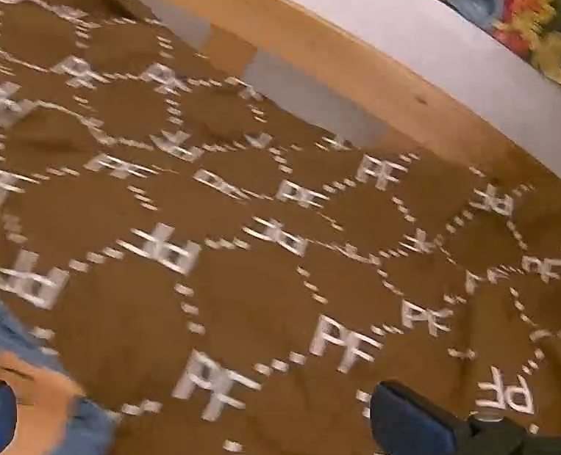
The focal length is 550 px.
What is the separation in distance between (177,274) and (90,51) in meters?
0.247

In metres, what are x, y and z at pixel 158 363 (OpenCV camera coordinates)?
(-0.052, 0.059, 0.228)

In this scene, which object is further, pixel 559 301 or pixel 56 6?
pixel 56 6

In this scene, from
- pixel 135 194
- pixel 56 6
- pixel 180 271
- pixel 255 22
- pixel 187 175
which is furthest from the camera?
pixel 255 22

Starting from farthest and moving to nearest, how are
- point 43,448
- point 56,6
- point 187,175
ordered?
point 56,6 > point 187,175 > point 43,448

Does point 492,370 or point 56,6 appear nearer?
point 492,370

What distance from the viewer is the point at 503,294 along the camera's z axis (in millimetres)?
332

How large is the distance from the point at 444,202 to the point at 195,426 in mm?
283

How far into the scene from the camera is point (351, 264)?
0.334m

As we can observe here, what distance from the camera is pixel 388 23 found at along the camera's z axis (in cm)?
54.1

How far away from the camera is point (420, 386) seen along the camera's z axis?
266mm

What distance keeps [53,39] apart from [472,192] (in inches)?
13.88

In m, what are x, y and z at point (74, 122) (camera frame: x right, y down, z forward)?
(-0.131, -0.069, 0.334)

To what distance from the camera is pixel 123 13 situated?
453 millimetres

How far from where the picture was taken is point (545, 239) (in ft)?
1.310

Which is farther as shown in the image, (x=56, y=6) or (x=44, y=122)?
(x=56, y=6)

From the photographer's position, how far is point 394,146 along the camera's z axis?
50.7 cm

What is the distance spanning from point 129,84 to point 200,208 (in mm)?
171

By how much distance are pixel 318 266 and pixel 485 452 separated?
0.749 ft

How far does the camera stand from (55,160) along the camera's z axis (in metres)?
0.300

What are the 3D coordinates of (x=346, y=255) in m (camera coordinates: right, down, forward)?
(0.043, 0.017, 0.352)

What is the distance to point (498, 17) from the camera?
528 mm

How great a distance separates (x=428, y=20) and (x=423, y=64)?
0.048 metres
